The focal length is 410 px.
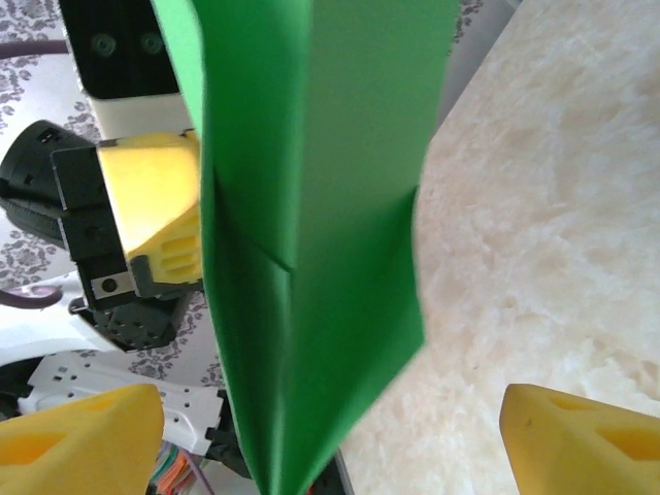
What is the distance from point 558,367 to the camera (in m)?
0.311

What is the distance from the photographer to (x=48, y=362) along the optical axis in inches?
16.25

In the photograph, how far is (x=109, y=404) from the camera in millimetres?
79

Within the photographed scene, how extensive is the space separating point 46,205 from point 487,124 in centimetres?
53.6

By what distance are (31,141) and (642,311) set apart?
399 mm

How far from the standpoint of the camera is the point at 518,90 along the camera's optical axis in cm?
54.2

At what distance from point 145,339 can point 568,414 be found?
0.281 metres

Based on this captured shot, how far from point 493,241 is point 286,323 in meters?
0.406

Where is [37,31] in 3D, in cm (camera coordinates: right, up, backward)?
(-42.1, 31.7, -57.8)

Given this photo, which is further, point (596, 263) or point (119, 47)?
point (596, 263)

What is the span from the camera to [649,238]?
300mm

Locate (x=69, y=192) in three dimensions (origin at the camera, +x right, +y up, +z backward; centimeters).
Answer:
(-10.1, 2.3, -15.6)

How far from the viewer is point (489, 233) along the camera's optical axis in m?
0.456

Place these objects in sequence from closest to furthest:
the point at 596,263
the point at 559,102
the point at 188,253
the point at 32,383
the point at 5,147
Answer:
the point at 188,253 → the point at 596,263 → the point at 32,383 → the point at 559,102 → the point at 5,147

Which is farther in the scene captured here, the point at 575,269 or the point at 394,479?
the point at 394,479

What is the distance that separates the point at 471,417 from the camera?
1.172 ft

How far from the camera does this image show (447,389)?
0.397 metres

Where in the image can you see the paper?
(320,206)
